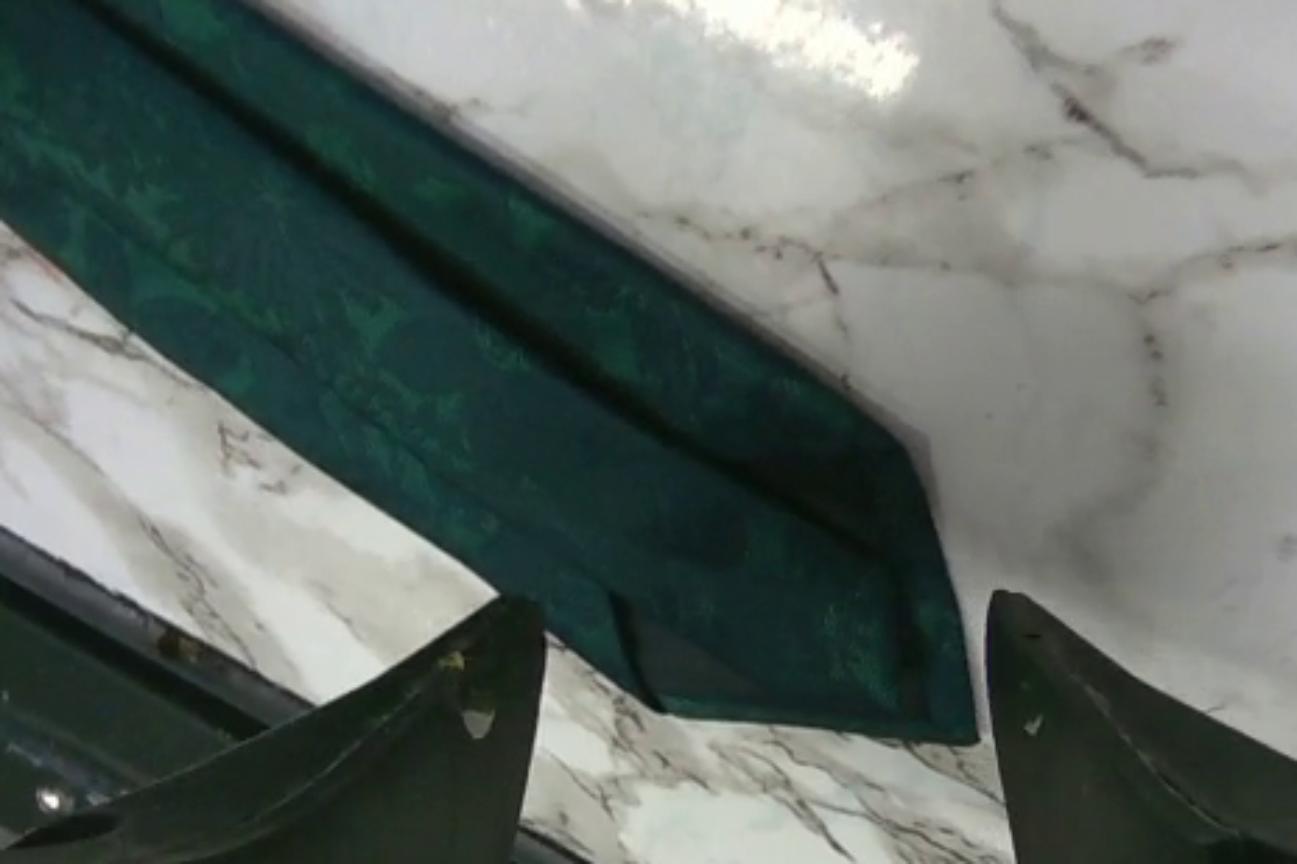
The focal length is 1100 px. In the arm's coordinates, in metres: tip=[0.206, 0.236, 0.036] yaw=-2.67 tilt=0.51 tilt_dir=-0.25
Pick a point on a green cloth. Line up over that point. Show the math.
Green cloth: pixel (476, 359)
Where the gripper would land: (812, 545)
Error right in the picture ≈ -0.055 m
Error up in the picture ≈ 0.022 m
Picture right, in the arm's axes = (cos(yaw), sin(yaw)) = (cos(-2.67), sin(-2.67)) = (-0.891, -0.454)
Picture up, in the arm's axes = (-sin(yaw), cos(yaw)) = (0.454, -0.891)
Move = error right × picture right + error up × picture up = -0.055 × (-0.891, -0.454) + 0.022 × (0.454, -0.891) = (0.059, 0.005) m
Goal = tip + move = (0.206, 0.236) + (0.059, 0.005) = (0.265, 0.241) m
Distance to move = √(0.059² + 0.005²) = 0.059 m
Lined up before moving (within 0.02 m)? 0.059 ≥ 0.02, so no
